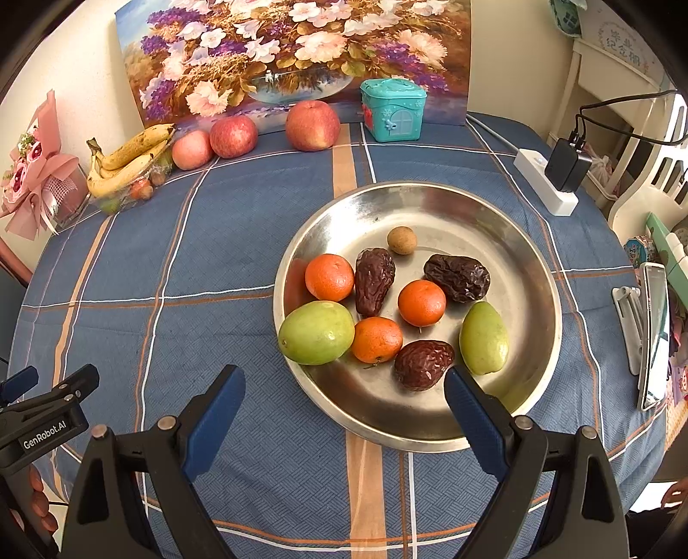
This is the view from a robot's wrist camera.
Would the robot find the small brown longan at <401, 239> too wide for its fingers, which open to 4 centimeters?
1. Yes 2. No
2. No
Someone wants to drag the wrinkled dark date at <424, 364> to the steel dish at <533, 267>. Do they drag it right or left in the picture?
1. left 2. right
2. right
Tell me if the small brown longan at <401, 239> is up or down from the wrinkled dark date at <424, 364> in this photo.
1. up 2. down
1. up
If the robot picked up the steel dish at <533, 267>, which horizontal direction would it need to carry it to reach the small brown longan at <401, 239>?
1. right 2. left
2. left
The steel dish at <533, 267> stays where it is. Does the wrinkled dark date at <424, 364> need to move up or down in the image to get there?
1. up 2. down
1. up
